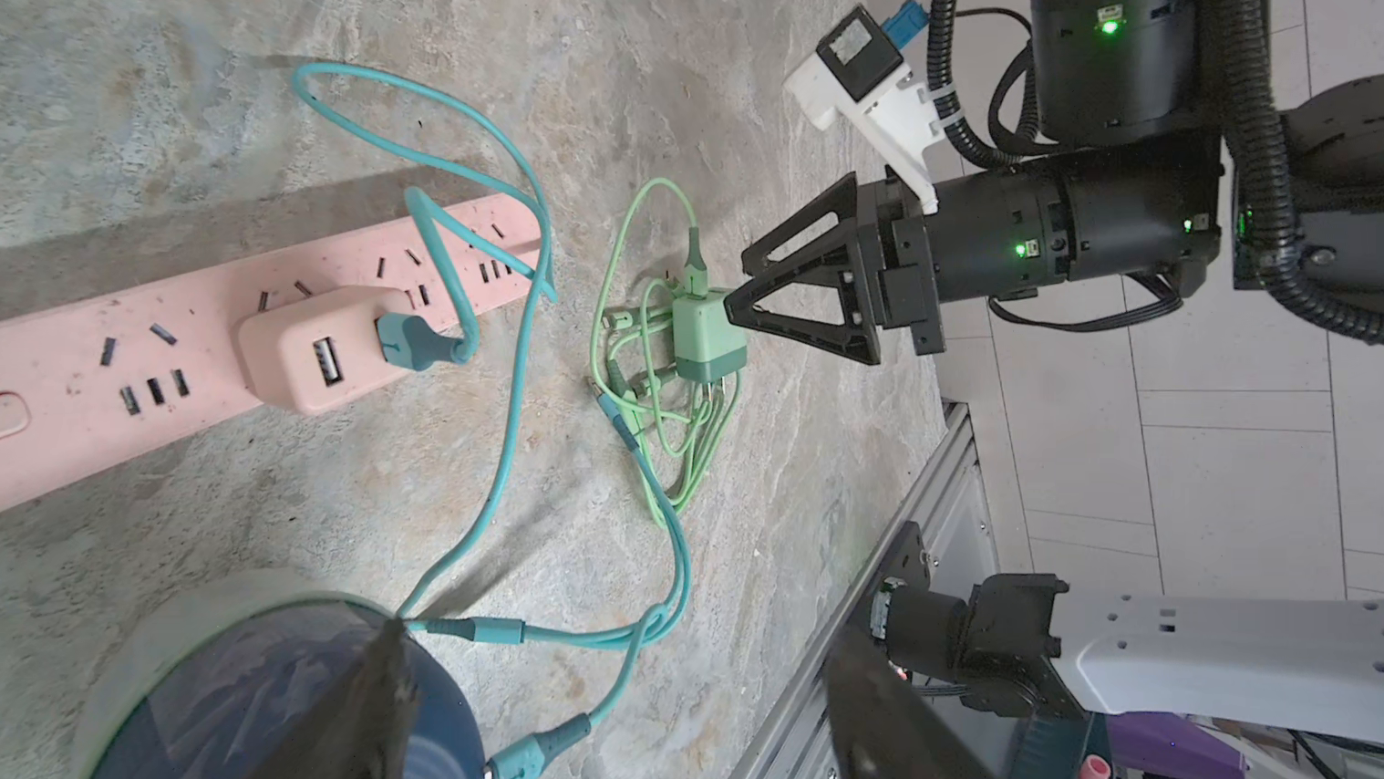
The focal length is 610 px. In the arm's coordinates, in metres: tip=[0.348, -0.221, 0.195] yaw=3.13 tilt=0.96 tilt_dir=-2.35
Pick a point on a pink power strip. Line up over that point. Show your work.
Pink power strip: pixel (12, 406)
Going straight down, the gripper lands at: (276, 515)
Error right in the picture: about -0.072 m
Error up in the picture: about 0.036 m
Picture right, in the arm's axes = (cos(yaw), sin(yaw)) = (cos(3.13), sin(3.13)) = (-1.000, 0.012)
Picture up, in the arm's axes = (-sin(yaw), cos(yaw)) = (-0.012, -1.000)
Move = error right * picture right + error up * picture up = -0.072 * (-1.000, 0.012) + 0.036 * (-0.012, -1.000) = (0.072, -0.037) m
New position = tip + move = (0.348, -0.221) + (0.072, -0.037) = (0.420, -0.258) m
Length of the move = sqrt(0.072^2 + (-0.037)^2) = 0.081 m
Already lined up (within 0.02 m)? 0.081 >= 0.02, so no
